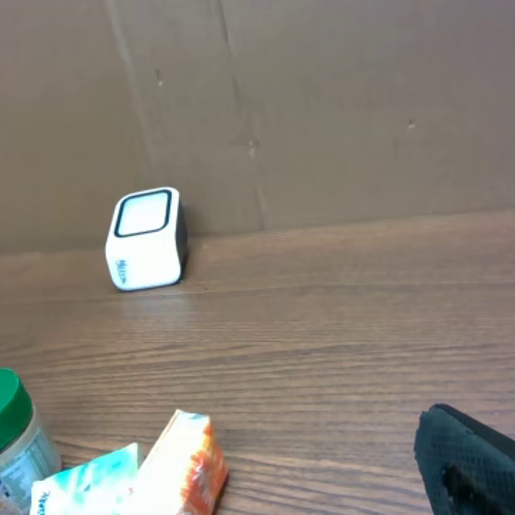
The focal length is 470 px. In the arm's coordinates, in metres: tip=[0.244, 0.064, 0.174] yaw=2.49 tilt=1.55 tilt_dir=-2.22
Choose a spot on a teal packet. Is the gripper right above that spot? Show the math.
Teal packet: at (86, 491)
Spot straight below the gripper: below the image
Offset right in the image: about -0.107 m
Offset up in the image: about 0.119 m
Image right, in the arm's axes = (cos(yaw), sin(yaw)) = (cos(2.49), sin(2.49)) = (-0.795, 0.606)
Image up, in the arm's axes = (-sin(yaw), cos(yaw)) = (-0.606, -0.795)
Move = offset right * image right + offset up * image up = -0.107 * (-0.795, 0.606) + 0.119 * (-0.606, -0.795) = (0.013, -0.159) m
Target = tip + move = (0.244, 0.064) + (0.013, -0.159) = (0.257, -0.095) m
Distance to move = sqrt(0.013^2 + (-0.159)^2) = 0.160 m
Lined up (within 0.02 m)? 0.160 >= 0.02, so no
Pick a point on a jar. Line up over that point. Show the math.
Jar: at (17, 457)
Spot straight below the gripper: below the image
Offset right in the image: about -0.146 m
Offset up in the image: about 0.130 m
Image right, in the arm's axes = (cos(yaw), sin(yaw)) = (cos(2.49), sin(2.49)) = (-0.795, 0.606)
Image up, in the arm's axes = (-sin(yaw), cos(yaw)) = (-0.606, -0.795)
Move = offset right * image right + offset up * image up = -0.146 * (-0.795, 0.606) + 0.130 * (-0.606, -0.795) = (0.037, -0.192) m
Target = tip + move = (0.244, 0.064) + (0.037, -0.192) = (0.281, -0.128) m
Distance to move = sqrt(0.037^2 + (-0.192)^2) = 0.196 m
Already lined up (within 0.02 m)? 0.196 >= 0.02, so no
